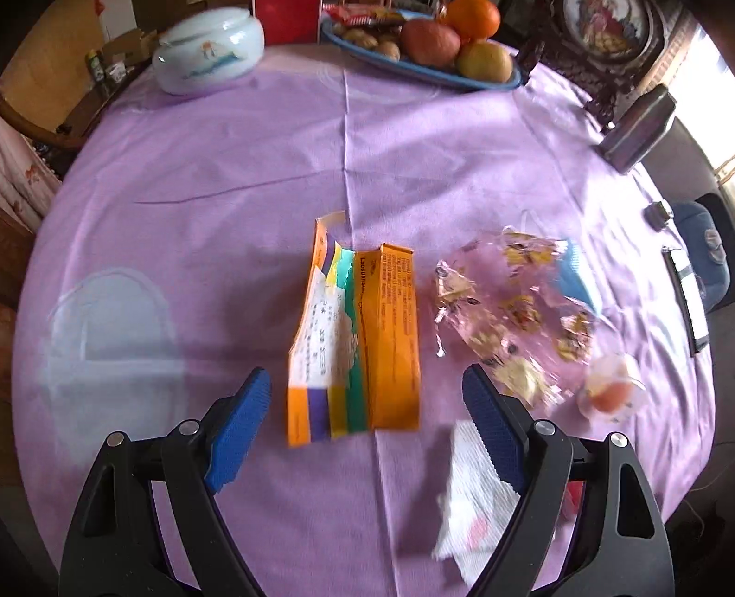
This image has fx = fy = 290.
Query: distance camera the point at [512, 291]
Roughly is fine.
Result: About 143 millimeters.
Query: How far does the point at [383, 278] lie from the point of view of this shot? Roughly is fine.
Result: About 146 millimeters.
Query: What's the spatial distance between the point at [230, 299] and the point at [383, 278]? Roughly is fine.
Result: About 87 millimeters.
Query: Depth check: is the point at [230, 299] in front of the point at [232, 66] from the camera's point of view? Reply YES or NO.
Result: YES.
Query: Estimate the camera's range to the point at [172, 436]. Roughly is fine.
Result: About 63 millimeters.
Query: Pick the farther one: the point at [324, 96] or the point at [372, 453].
Result: The point at [324, 96].
Query: Estimate the real-world distance between the point at [324, 96] and the point at [172, 436]. Roughly is fine.
Result: About 290 millimeters.
